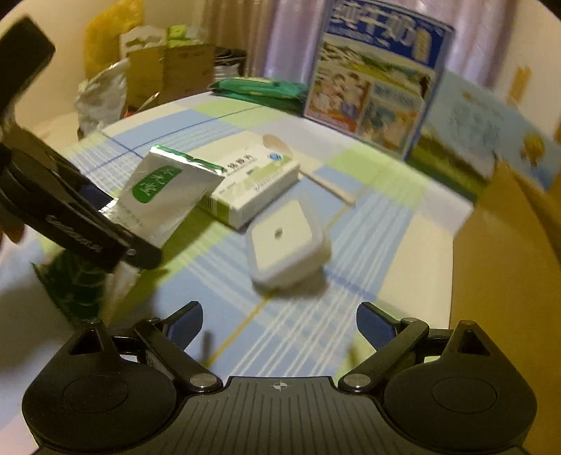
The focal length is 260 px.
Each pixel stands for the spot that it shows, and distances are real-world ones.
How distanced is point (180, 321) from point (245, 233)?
0.145 metres

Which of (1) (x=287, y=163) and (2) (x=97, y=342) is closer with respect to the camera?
(2) (x=97, y=342)

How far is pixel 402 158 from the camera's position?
41.5cm

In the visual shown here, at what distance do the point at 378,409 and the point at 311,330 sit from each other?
0.448ft

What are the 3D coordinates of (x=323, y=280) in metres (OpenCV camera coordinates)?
(0.037, 0.032, 0.213)

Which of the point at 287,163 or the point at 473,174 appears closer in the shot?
the point at 287,163

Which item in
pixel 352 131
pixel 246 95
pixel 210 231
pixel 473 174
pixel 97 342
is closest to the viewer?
pixel 97 342

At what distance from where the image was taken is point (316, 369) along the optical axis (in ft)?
0.519

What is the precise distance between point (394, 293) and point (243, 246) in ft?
0.457

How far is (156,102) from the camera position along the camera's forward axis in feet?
3.089

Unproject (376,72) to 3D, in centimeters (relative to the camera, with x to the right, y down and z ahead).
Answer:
(16.4, -28.9, 35.4)

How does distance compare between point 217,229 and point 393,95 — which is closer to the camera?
point 217,229

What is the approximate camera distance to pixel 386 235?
268mm

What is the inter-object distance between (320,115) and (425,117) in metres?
0.200

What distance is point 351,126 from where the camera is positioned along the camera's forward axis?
440 mm

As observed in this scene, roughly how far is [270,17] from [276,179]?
1522mm

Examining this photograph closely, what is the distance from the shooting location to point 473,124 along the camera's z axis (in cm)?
30.0

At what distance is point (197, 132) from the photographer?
0.372 meters

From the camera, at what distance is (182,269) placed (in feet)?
0.643

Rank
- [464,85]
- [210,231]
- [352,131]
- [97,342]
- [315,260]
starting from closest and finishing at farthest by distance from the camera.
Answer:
[97,342] < [315,260] < [210,231] < [464,85] < [352,131]

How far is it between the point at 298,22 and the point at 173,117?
1250 millimetres

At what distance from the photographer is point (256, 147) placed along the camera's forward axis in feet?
1.004

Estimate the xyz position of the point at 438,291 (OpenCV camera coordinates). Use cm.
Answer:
(15.8, 4.8, 22.3)
